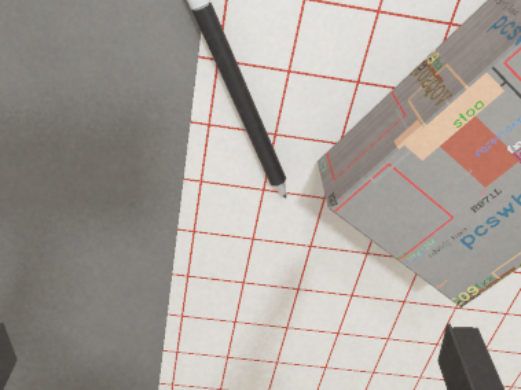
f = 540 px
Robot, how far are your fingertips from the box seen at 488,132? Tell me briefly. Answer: 10.9 cm.
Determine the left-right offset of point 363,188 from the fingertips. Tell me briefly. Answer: About 4.3 cm to the right.
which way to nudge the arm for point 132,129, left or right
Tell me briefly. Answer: Point 132,129? left.
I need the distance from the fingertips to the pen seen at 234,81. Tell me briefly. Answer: approx 10.0 cm
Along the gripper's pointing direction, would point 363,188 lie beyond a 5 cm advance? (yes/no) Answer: Yes
